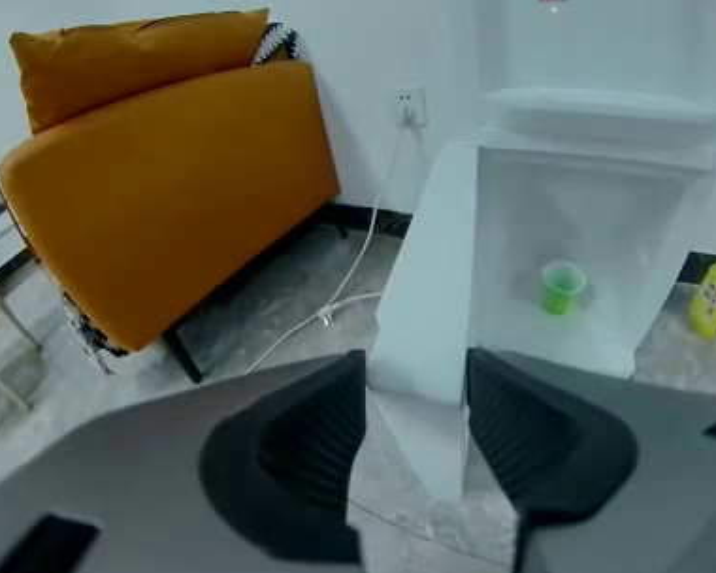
Answer this for the image: the spot at pixel (276, 325) closer to the camera than the spot at pixel (185, 34)? Return a boolean.
false

which is nearer, the spot at pixel (536, 8) or the floor seen at (277, 311)
Tell me briefly.
Closer: the spot at pixel (536, 8)

Looking at this photo, what's the depth of the spot at pixel (507, 27)? Roughly is fine. Tell me briefly.
The camera is 175 mm from the spot at pixel (507, 27).

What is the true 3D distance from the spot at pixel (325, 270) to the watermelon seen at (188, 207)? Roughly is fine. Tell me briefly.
This photo doesn't show any watermelon.

